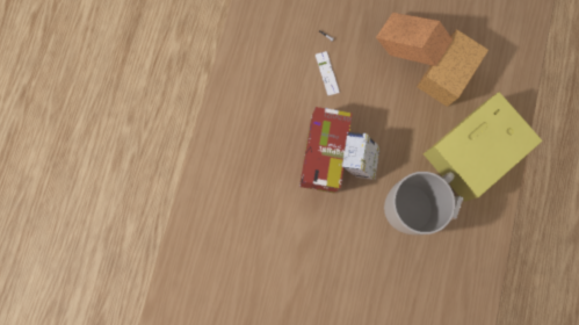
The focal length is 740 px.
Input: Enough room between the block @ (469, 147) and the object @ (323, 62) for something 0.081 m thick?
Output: Yes
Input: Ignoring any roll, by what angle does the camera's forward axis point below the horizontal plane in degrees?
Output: Around 81 degrees
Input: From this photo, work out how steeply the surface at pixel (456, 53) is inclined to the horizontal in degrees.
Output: Around 0 degrees
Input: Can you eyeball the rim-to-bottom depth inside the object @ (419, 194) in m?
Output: Around 0.104 m
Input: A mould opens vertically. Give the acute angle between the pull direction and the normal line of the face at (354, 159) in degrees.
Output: Around 23 degrees
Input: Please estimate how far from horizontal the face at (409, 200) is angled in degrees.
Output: Around 0 degrees
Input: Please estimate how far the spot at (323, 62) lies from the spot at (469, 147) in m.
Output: Around 0.273 m
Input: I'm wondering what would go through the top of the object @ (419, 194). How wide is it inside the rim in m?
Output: Around 0.086 m
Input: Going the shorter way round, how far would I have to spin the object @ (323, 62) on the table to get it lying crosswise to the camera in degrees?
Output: Around 74 degrees
